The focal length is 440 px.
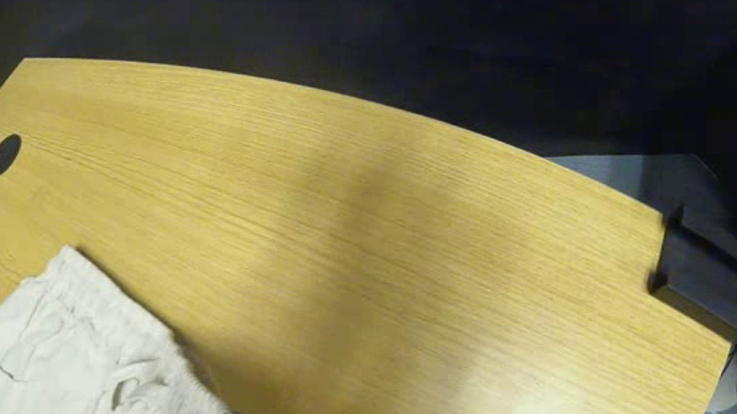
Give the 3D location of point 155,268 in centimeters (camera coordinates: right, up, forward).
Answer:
(-13.8, -4.3, 25.3)

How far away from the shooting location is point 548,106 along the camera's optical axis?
88.2 centimetres

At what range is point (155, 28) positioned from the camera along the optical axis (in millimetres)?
520

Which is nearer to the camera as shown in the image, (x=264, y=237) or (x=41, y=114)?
(x=264, y=237)

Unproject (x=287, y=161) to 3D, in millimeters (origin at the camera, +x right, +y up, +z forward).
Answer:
(-52, 34, 279)

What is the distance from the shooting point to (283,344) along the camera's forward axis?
8.86 inches

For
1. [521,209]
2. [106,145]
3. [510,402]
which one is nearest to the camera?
[510,402]

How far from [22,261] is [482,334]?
351 mm

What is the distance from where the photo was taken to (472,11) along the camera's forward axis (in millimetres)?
646

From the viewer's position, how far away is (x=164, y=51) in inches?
21.90

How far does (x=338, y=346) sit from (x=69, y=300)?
0.190m

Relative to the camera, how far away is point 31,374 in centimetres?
21.4

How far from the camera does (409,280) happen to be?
0.237 m

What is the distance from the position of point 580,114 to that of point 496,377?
0.890m

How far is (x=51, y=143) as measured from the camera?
32.4cm

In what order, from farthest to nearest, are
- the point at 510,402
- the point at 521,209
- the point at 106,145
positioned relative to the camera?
the point at 106,145, the point at 521,209, the point at 510,402

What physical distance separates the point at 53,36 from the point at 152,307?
48.6 cm

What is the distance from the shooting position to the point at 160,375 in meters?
0.199

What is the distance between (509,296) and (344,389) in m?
0.107

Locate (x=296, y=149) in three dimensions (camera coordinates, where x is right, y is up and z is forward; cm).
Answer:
(-4.6, 4.4, 28.3)

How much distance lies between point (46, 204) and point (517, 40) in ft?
2.556

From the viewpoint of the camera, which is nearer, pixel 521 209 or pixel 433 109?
pixel 521 209

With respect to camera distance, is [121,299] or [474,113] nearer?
[121,299]
